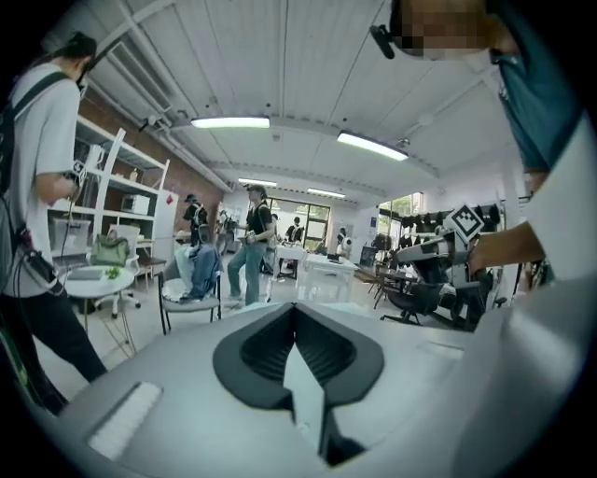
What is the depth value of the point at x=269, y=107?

~1.63 meters

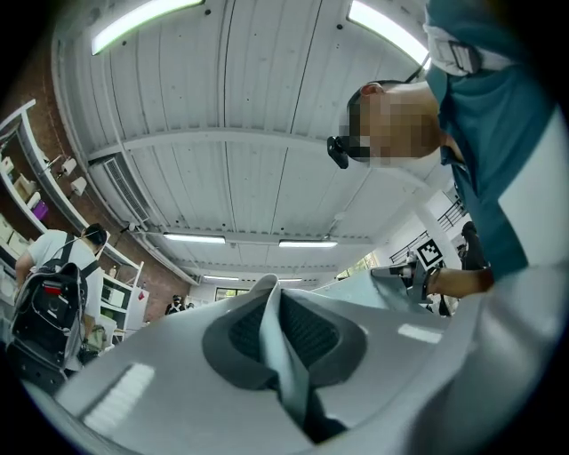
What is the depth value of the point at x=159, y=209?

~2.00 meters

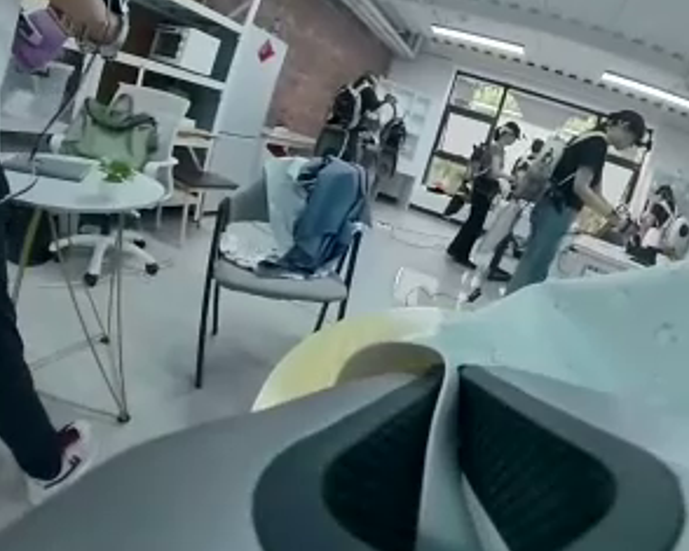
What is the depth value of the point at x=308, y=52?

~3.65 meters

